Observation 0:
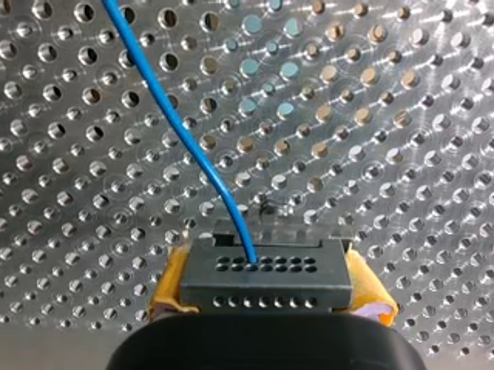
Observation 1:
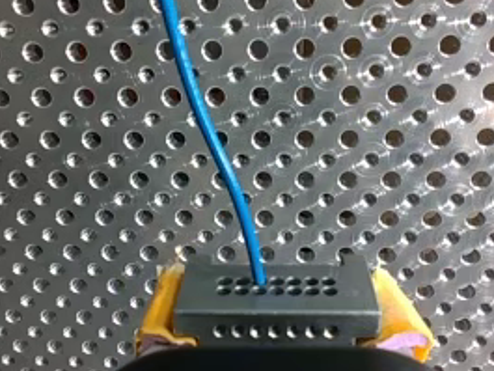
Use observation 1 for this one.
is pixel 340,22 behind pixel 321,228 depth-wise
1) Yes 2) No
2)

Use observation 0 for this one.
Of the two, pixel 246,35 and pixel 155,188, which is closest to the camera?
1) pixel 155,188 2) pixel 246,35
2)

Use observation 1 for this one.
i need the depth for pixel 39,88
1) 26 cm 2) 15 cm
1)

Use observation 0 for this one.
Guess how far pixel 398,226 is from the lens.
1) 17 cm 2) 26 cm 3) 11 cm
2)

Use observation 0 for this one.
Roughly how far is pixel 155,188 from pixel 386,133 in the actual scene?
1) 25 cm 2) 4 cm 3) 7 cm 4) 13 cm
4)

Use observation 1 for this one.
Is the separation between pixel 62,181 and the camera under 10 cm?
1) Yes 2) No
2)

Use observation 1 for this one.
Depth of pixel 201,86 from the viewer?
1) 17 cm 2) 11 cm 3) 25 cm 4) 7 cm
3)

